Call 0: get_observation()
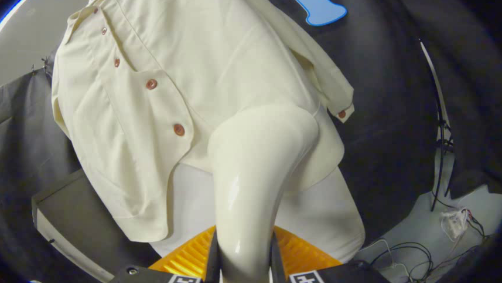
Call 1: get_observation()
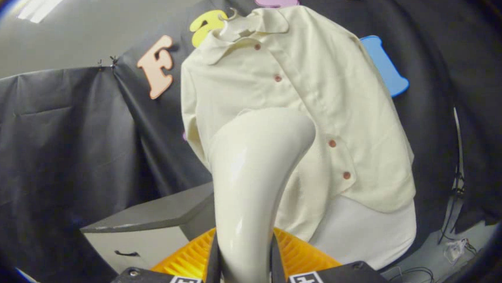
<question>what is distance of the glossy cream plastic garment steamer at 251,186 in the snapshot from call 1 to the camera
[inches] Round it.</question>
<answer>4 inches</answer>
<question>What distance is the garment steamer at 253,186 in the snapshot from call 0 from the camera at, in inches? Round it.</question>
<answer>5 inches</answer>
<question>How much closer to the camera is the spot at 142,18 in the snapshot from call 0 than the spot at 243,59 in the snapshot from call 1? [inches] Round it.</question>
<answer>8 inches</answer>
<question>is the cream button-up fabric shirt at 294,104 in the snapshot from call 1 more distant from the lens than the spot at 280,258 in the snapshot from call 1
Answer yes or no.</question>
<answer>yes</answer>
